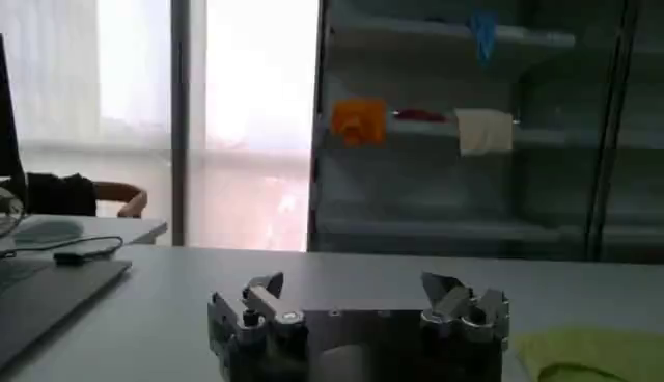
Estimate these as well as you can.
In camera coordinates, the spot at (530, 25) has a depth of 5.0 ft.
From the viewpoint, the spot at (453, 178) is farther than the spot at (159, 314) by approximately 3.9 ft.
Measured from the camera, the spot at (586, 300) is 1.7 ft away.
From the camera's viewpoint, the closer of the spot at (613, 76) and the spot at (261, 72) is the spot at (613, 76).
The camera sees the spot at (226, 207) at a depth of 5.8 ft.
